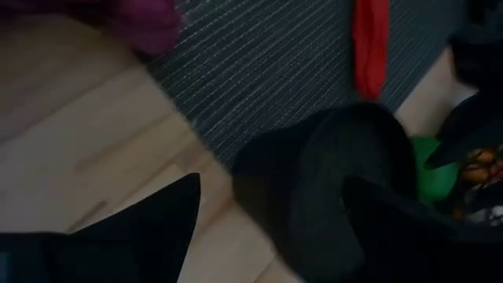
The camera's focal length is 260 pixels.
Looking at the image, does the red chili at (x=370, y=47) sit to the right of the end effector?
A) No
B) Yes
B) Yes
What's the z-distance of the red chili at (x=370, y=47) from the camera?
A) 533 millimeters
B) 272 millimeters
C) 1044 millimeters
B) 272 millimeters
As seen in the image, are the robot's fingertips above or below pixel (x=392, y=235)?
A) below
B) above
B) above
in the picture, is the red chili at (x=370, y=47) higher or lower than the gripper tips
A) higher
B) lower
A) higher
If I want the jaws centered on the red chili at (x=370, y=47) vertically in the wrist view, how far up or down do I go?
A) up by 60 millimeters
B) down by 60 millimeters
A) up by 60 millimeters
